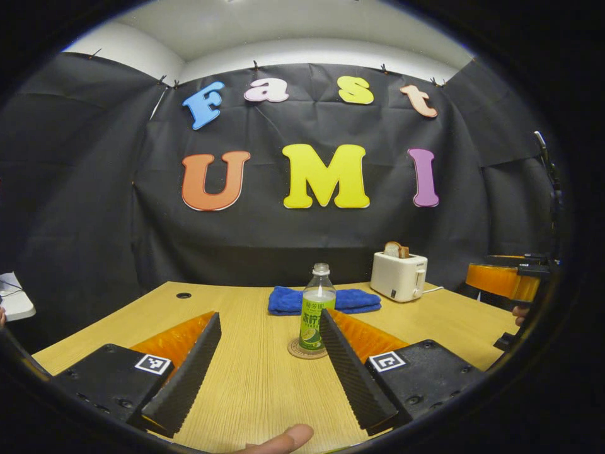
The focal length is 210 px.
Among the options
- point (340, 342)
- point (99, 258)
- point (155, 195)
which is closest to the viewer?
point (340, 342)

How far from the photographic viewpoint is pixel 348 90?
781 mm

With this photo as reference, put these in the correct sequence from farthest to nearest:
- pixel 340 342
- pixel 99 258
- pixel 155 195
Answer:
pixel 155 195, pixel 99 258, pixel 340 342

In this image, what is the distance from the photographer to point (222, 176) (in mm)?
734

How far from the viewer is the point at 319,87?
781 millimetres

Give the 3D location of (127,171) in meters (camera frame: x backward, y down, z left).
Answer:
(-0.603, -0.290, 0.748)

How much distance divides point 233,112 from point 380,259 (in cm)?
94.7

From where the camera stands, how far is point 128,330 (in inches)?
10.29

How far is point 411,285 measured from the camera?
1.784 feet

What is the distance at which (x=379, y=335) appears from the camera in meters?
0.102

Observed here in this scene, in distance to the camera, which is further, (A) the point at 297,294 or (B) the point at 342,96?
(B) the point at 342,96

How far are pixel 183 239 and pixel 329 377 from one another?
73.0cm

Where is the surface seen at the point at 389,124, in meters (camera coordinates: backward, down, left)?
(-0.792, -0.549, -0.441)

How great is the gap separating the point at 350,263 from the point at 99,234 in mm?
996

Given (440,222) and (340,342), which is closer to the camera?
(340,342)

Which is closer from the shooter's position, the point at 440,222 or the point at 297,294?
the point at 297,294

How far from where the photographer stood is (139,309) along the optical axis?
0.376m

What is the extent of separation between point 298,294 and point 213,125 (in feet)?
2.887

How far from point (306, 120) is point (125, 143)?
2.751ft

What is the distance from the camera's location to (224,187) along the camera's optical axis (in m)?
0.731

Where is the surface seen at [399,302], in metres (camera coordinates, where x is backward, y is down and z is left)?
(-0.552, 0.265, -0.323)

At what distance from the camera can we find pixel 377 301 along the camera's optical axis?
0.527 meters

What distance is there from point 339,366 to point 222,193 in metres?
0.758
